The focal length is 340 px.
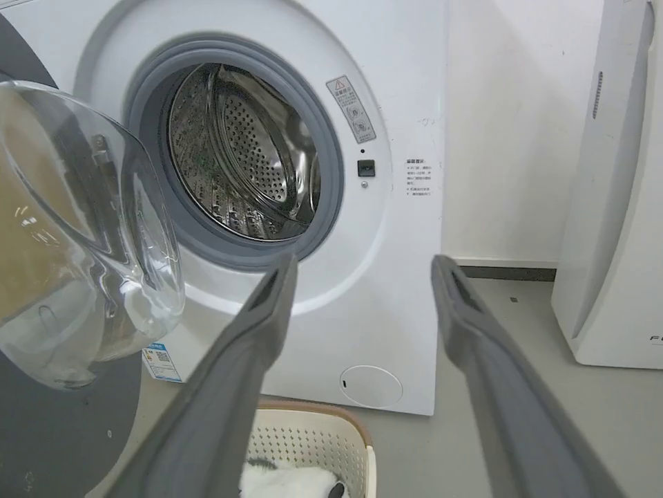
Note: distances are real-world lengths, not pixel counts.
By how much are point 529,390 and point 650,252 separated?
660 millimetres

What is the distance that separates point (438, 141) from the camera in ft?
1.244

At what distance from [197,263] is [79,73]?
0.313 m

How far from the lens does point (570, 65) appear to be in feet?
2.266

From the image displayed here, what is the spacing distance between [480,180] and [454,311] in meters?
0.879

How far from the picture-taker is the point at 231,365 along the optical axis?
7.6cm

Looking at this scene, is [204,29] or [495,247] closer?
[204,29]

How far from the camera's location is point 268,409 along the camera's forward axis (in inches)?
20.81

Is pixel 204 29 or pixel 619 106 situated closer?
pixel 204 29

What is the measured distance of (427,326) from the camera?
1.665ft

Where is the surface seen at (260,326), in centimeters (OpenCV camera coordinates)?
(-1.7, 1.9, 8.6)

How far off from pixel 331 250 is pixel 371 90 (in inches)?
8.92

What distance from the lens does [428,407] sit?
59.6cm

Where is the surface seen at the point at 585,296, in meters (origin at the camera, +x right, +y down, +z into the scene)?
(0.504, 0.094, 0.629)

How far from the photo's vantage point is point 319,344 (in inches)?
22.99

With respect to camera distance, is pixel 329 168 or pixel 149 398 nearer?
pixel 329 168

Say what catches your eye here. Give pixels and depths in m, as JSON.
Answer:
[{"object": "door", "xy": [56, 429], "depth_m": 0.247}]

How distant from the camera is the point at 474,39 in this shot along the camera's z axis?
724 mm
